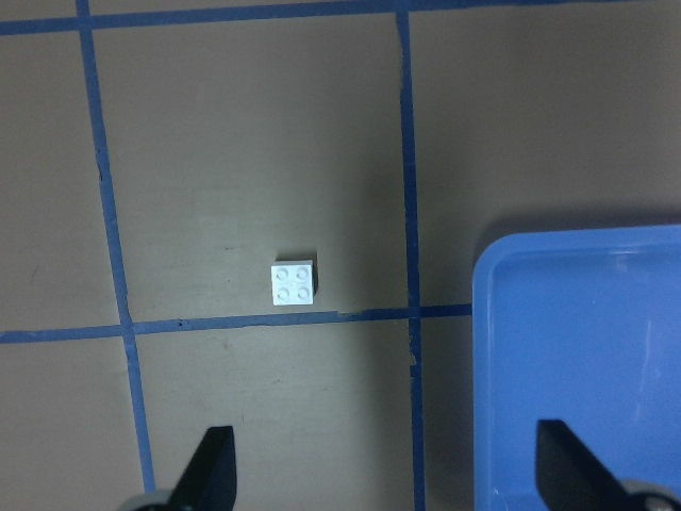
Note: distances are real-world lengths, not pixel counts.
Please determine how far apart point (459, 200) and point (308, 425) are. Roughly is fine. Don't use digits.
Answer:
nine inches
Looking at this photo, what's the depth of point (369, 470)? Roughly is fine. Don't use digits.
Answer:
seventeen inches
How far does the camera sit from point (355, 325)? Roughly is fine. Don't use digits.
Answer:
sixteen inches
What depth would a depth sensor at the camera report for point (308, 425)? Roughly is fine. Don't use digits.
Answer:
seventeen inches
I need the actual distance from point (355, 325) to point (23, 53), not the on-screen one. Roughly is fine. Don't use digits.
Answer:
thirteen inches
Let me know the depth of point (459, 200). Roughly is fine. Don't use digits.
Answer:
sixteen inches
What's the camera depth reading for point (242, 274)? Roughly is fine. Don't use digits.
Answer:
sixteen inches
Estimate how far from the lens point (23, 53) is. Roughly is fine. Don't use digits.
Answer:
fifteen inches
